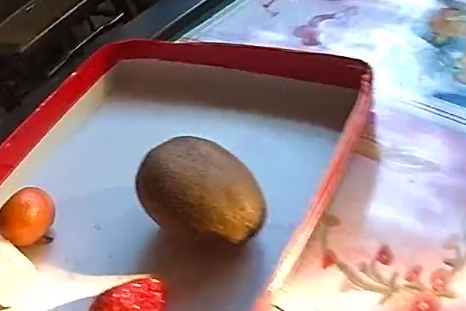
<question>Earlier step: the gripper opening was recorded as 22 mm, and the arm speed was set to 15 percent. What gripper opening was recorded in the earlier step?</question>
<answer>The recorded gripper opening was 22 mm.</answer>
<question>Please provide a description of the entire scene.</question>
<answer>A pale tray with a red rim rests on a surface with a floral pattern, and a brown kiwi lies inside it. A small round orange-red item is at the left, while a bright red item and a pale, pointed shape appear near the bottom edge. The area beyond the tray at the upper left is dark.</answer>
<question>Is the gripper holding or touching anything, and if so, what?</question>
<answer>It cannot be determined from this view whether the gripper is holding or touching anything.</answer>
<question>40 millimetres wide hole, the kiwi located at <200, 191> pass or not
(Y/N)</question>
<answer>N</answer>
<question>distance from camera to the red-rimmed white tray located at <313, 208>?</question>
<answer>I'd estimate 181 millimetres.</answer>
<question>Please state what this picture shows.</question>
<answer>The picture shows a brown kiwi, a small round orange-red item and a bright red item in or over a pale tray with a red rim.</answer>
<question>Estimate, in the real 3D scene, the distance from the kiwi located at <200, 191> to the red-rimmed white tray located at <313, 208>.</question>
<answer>It's about 46 millimetres.</answer>
